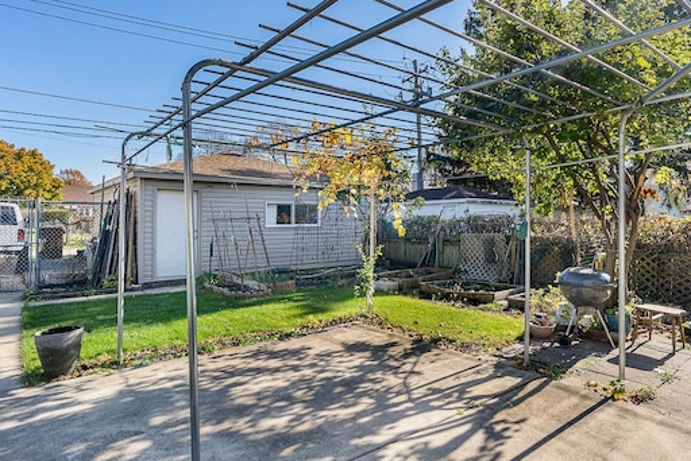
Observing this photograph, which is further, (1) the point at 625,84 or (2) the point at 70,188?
(2) the point at 70,188

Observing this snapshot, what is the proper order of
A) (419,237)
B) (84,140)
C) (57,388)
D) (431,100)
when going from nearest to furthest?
(431,100), (57,388), (419,237), (84,140)

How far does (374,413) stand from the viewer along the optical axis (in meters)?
3.55

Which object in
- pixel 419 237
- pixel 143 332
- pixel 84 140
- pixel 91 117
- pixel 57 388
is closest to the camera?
pixel 57 388

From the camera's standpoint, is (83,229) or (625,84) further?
(83,229)

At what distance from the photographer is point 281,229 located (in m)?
12.1

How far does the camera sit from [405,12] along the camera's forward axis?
1726 mm

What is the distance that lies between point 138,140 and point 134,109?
37.6ft

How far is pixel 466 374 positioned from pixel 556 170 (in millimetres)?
3517

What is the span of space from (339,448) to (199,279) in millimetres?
8172

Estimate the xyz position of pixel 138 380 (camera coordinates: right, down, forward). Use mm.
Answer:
(-2039, 1476, 4313)

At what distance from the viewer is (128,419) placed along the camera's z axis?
348 cm

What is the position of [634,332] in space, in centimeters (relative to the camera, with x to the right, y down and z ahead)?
(356, 125, 524)

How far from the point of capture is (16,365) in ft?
15.7

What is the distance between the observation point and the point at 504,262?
381 inches

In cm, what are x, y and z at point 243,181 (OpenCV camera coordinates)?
(-262, -128, 1099)

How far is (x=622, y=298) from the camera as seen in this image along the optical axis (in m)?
4.02

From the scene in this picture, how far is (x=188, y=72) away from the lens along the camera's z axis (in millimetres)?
2528

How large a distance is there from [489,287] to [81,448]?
25.8ft

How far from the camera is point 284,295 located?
8.65 meters

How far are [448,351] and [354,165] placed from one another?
324 centimetres

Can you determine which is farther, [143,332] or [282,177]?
[282,177]

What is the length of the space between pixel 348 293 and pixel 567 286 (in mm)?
4728
